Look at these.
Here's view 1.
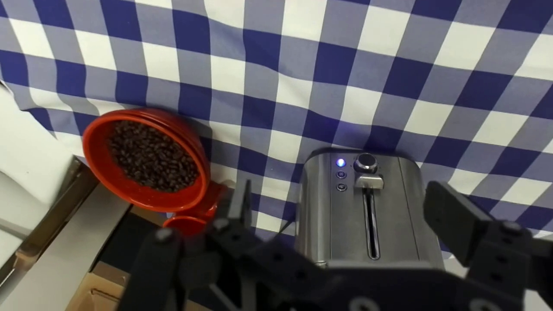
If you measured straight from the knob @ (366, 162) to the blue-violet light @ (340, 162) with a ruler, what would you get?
3.1 cm
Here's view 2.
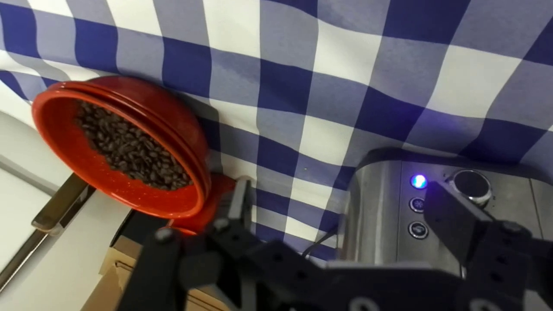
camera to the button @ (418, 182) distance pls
22.0 cm
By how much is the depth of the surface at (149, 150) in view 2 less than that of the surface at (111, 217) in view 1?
75.5 cm
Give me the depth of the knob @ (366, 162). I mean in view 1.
36.0 cm
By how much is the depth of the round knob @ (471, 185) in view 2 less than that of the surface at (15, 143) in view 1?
59.5 cm
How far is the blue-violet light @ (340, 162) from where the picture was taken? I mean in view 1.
37.8 cm
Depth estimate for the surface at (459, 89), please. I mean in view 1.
33.9 cm
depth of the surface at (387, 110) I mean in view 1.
36.5 cm
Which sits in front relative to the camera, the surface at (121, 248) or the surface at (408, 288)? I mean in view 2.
the surface at (408, 288)
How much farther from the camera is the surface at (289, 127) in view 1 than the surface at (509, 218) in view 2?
20.1 cm
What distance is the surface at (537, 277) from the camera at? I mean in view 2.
11.5 cm
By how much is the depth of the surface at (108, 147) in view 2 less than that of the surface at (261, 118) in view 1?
7.5 cm
